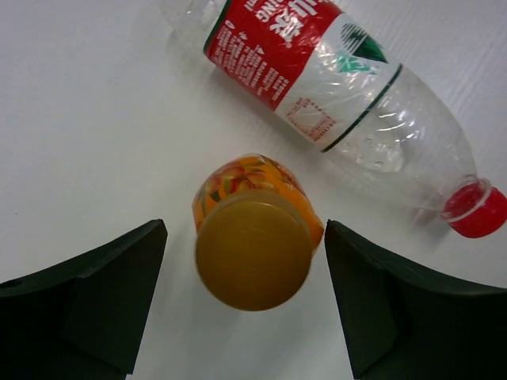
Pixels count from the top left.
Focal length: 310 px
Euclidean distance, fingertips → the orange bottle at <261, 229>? About 5.1 centimeters straight-line.
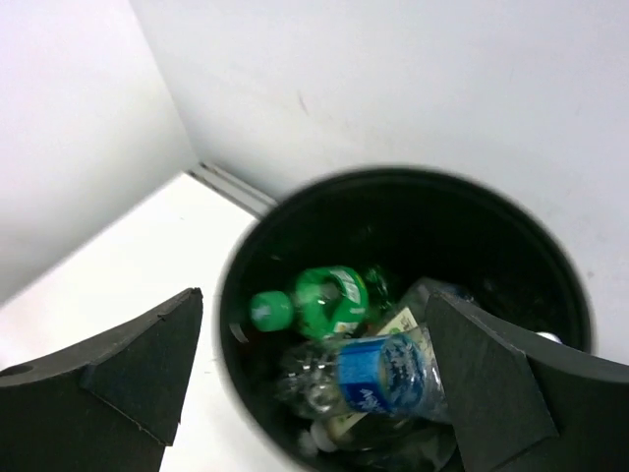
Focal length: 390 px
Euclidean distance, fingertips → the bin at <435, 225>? About 21.8 centimeters straight-line.
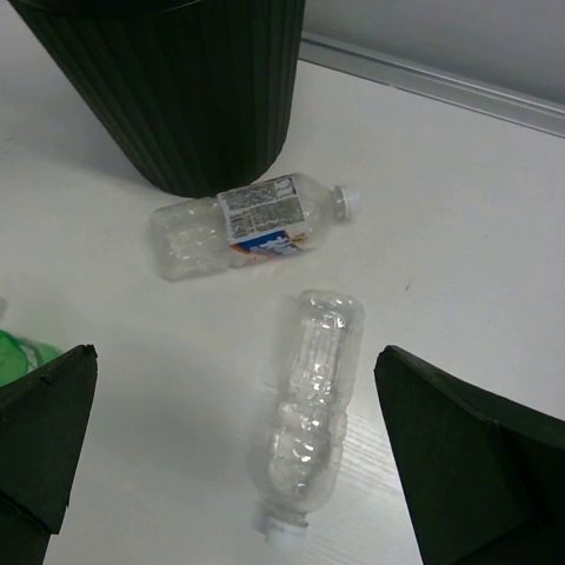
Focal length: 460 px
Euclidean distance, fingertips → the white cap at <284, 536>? About 27.1 centimeters straight-line.
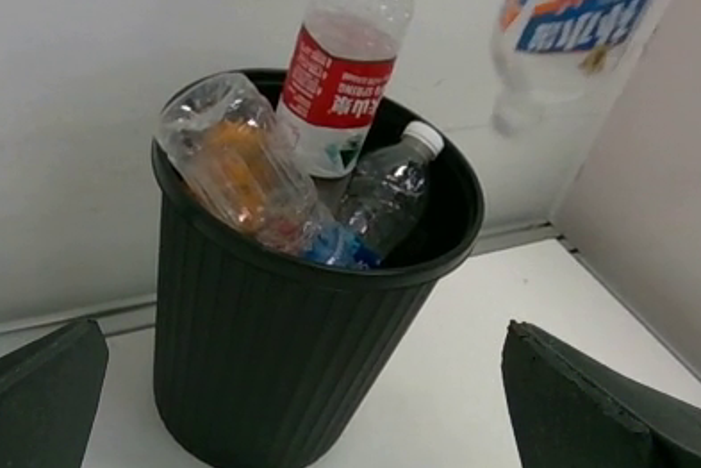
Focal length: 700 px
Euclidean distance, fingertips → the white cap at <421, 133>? About 41.0 centimeters straight-line.
